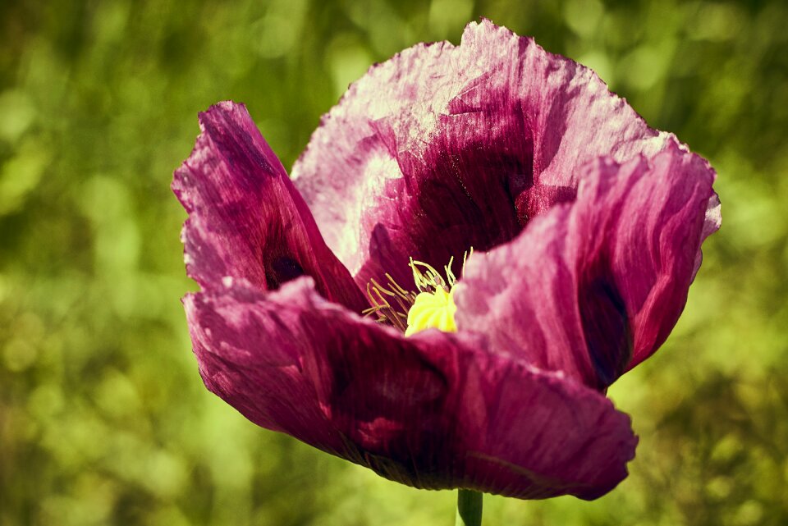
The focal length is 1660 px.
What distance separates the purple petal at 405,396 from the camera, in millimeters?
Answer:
264 millimeters.
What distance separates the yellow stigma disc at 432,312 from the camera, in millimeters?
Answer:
317 millimeters.
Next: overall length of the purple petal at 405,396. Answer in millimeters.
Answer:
72 millimeters.
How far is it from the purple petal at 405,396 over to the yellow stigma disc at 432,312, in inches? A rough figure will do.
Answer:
2 inches.
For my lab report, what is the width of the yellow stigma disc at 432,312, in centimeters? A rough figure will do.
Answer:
1 centimeter.
